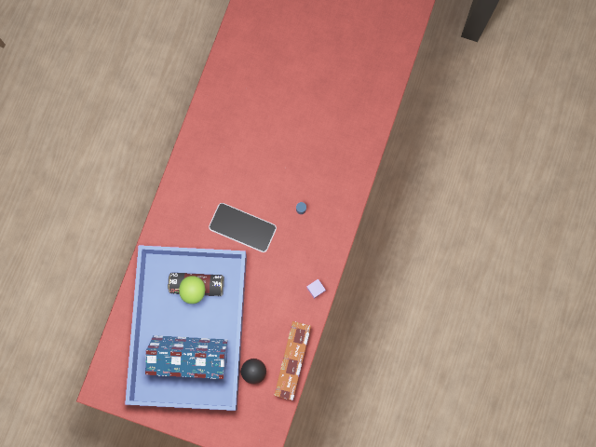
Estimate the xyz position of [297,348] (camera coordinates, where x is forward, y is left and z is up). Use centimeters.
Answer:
(230.9, 0.1, -30.3)

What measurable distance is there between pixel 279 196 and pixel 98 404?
67.8 cm

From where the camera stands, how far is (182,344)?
227.3 centimetres

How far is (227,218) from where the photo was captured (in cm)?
239.5

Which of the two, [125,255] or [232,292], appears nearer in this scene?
[232,292]

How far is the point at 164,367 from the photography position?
2.228 metres

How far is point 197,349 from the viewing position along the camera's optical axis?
7.352 ft

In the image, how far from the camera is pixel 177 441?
2.973m

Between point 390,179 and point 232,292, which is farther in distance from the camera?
point 390,179

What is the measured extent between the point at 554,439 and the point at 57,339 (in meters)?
1.598

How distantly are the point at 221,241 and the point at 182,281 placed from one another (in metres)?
0.174

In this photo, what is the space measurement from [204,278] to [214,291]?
0.132 feet

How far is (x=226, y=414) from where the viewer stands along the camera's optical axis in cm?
231.5

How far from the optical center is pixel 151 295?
2.363 metres

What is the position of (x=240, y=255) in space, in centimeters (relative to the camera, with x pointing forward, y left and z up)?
(233.1, 14.0, -7.9)

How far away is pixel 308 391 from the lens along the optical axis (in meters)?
3.005

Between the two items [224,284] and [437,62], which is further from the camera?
[437,62]
